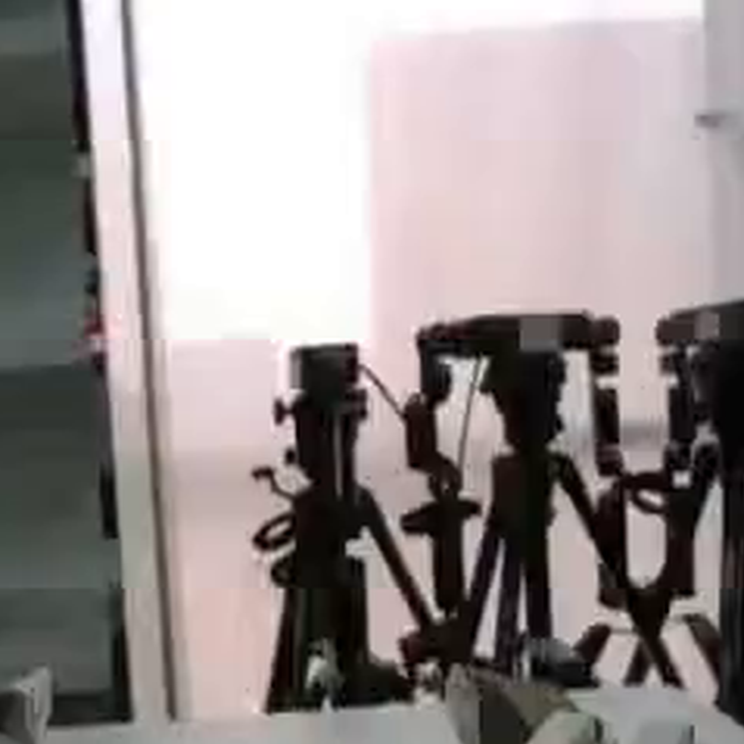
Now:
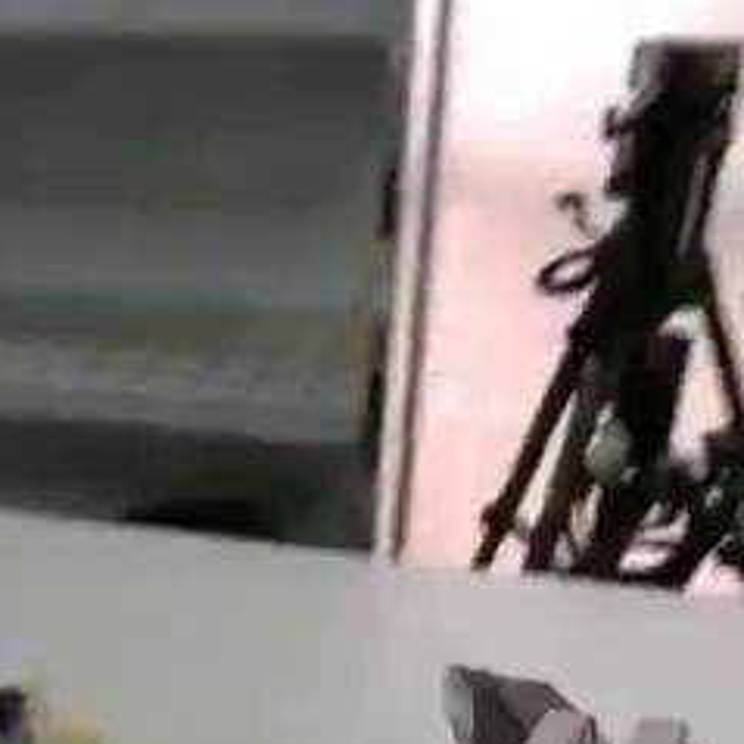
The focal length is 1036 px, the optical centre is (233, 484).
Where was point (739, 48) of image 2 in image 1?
[350, 350]
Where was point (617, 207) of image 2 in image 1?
[295, 471]
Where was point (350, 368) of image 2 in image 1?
[97, 630]
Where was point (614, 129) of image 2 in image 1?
[283, 413]
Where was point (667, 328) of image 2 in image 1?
[346, 556]
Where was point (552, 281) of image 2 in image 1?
[265, 539]
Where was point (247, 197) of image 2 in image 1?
[0, 506]
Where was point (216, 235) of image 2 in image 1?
out of view
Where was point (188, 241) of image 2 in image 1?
out of view
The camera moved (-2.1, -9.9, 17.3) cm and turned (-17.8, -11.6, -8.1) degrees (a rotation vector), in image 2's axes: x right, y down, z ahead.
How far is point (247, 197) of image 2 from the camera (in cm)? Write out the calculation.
In image 1: (0, 506)
Lens distortion: small
Corrected for the turn = (0, 506) rotated by (17.8, 11.6, 8.1) degrees = (231, 160)
Disparity in y = 160 - 197 = -37 px
Pixels from centre = 160 - 484 = -324 px
Depth = (focal length * move down - pixels from centre * move ahead) / disparity = (1036 * (-9.9) - (-324) * 17.3) / (-37) = (-10256.4 - (-5605.2)) / (-37) = -4651.2 / (-37) = 125.7 cm
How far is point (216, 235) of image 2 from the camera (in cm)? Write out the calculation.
In image 1: out of view, so can't triangulate
Depth ≈ 131.7 cm
